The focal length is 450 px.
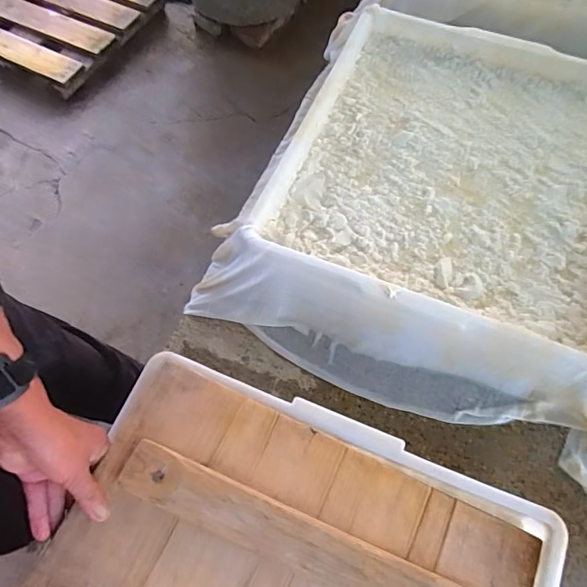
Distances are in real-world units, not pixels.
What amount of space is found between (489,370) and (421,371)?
8.7 centimetres

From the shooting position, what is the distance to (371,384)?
59.7cm

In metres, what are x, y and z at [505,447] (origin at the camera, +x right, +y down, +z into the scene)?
(0.275, 0.200, 0.567)

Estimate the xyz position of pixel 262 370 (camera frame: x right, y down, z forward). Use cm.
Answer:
(-4.0, 10.5, 61.9)

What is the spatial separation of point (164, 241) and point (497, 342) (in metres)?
0.93

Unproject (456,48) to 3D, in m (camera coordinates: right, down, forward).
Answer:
(0.284, -0.423, 0.762)

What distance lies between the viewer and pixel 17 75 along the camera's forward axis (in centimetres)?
174.1

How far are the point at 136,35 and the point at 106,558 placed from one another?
165.2cm

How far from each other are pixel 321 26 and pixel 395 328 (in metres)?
1.46

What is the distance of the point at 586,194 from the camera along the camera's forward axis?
25.55 inches

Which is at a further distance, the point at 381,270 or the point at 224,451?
the point at 381,270

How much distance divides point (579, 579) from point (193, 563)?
44.7cm

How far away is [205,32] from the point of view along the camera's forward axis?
1583 millimetres

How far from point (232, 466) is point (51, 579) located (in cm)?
18.1

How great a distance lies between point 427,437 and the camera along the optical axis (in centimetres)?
57.1

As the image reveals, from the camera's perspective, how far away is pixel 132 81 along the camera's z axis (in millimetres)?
1513

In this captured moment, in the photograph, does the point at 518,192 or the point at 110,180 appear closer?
the point at 518,192

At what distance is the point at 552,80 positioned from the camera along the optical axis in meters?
0.75

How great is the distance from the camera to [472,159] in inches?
26.47

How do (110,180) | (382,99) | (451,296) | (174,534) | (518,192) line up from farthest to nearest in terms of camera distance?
(110,180) > (382,99) > (518,192) > (451,296) > (174,534)

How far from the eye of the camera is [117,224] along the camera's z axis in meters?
1.29

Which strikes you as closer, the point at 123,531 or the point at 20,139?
the point at 123,531

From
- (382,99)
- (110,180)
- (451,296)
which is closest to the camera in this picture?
(451,296)
